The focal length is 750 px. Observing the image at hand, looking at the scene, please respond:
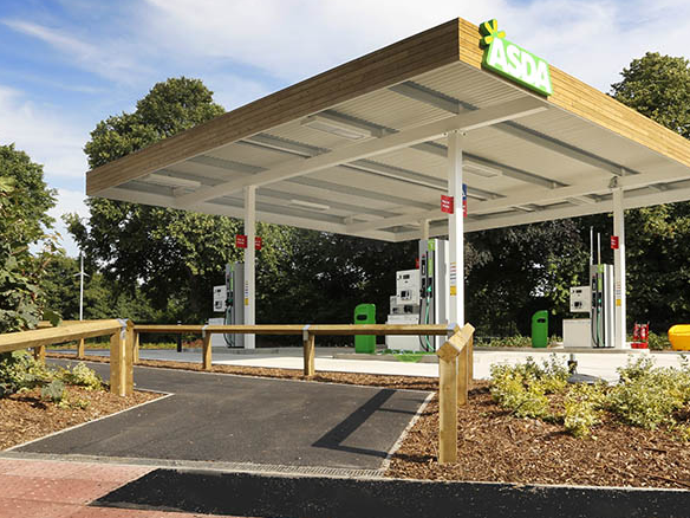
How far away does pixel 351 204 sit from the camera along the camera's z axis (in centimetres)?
2300

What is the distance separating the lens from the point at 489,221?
24946 millimetres

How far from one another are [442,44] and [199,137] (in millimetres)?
6681

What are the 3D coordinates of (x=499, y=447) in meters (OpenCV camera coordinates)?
(1.36, 1.66, 6.74)

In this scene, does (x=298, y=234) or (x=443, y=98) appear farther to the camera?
(x=298, y=234)

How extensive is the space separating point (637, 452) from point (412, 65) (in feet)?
20.5

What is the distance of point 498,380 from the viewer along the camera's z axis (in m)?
8.91

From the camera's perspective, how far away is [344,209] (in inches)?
956

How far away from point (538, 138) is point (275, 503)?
11568mm

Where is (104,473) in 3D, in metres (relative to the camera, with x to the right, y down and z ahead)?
(-2.00, 1.77, 6.32)

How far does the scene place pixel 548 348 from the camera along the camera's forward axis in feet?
74.6

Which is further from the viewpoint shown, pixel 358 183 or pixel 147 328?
pixel 358 183

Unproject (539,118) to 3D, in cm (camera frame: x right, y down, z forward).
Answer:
(354, -257, 1353)

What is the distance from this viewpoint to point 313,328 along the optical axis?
40.0 ft

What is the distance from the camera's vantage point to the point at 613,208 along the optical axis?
19.8 m

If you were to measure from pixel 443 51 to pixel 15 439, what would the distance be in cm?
704

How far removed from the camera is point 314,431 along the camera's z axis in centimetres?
788

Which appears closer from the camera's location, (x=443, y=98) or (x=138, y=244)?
(x=443, y=98)

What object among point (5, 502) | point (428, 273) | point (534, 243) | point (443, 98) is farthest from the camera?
point (534, 243)

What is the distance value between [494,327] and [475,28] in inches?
929

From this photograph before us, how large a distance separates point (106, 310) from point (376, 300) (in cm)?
2385

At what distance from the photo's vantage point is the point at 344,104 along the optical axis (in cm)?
1237

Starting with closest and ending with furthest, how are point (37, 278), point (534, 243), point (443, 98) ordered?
1. point (37, 278)
2. point (443, 98)
3. point (534, 243)
